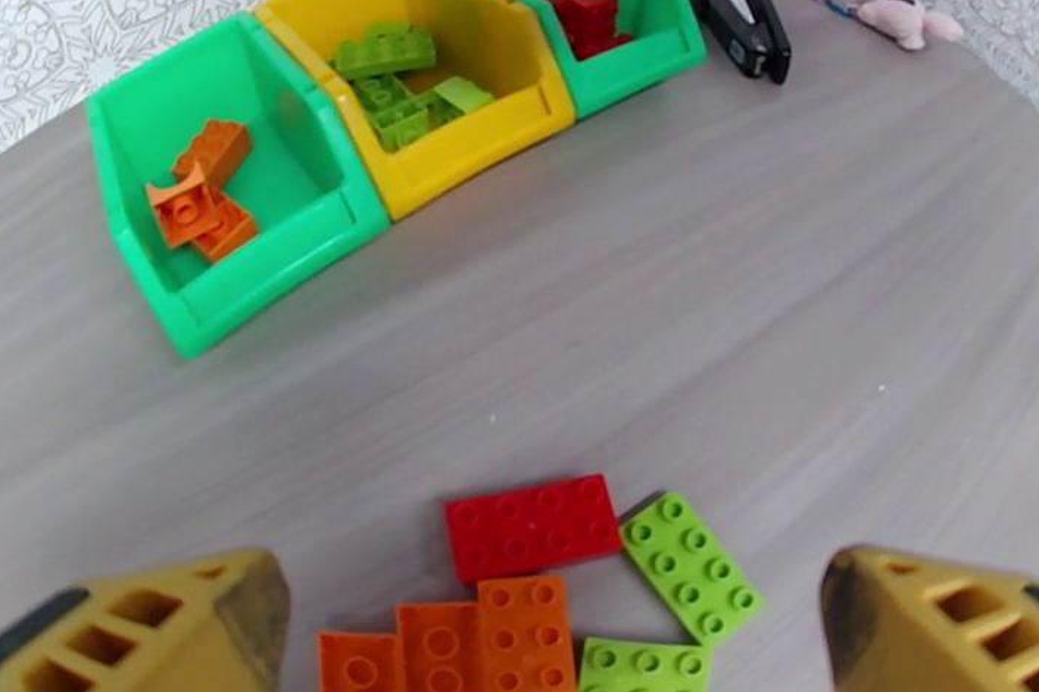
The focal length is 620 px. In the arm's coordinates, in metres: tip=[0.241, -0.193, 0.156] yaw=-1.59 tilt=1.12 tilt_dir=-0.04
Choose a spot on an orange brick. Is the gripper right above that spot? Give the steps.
Orange brick: pixel (437, 632)
Spot straight below the gripper: (527, 648)
Gap right in the picture ~ -0.034 m
Gap up in the picture ~ 0.005 m
Picture right, in the arm's axes = (cos(yaw), sin(yaw)) = (cos(-1.59), sin(-1.59)) = (-0.019, -1.000)
Picture up, in the arm's axes = (-sin(yaw), cos(yaw)) = (1.000, -0.019)
Move = gap right * picture right + gap up * picture up = -0.034 * (-0.019, -1.000) + 0.005 * (1.000, -0.019) = (0.006, 0.034) m
Target = tip + move = (0.241, -0.193) + (0.006, 0.034) = (0.247, -0.159) m
Length of the move = sqrt(0.006**2 + 0.034**2) = 0.035 m
Lined up (within 0.02 m)? 0.035 >= 0.02, so no
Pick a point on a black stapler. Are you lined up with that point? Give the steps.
Black stapler: pixel (743, 22)
Spot straight below the gripper: (527, 648)
Gap right in the picture ~ 0.161 m
Gap up in the picture ~ 0.403 m
Picture right, in the arm's axes = (cos(yaw), sin(yaw)) = (cos(-1.59), sin(-1.59)) = (-0.019, -1.000)
Picture up, in the arm's axes = (-sin(yaw), cos(yaw)) = (1.000, -0.019)
Move = gap right * picture right + gap up * picture up = 0.161 * (-0.019, -1.000) + 0.403 * (1.000, -0.019) = (0.400, -0.169) m
Target = tip + move = (0.241, -0.193) + (0.400, -0.169) = (0.641, -0.362) m
Length of the move = sqrt(0.400**2 + (-0.169)**2) = 0.434 m
Lined up (within 0.02 m)? 0.434 >= 0.02, so no
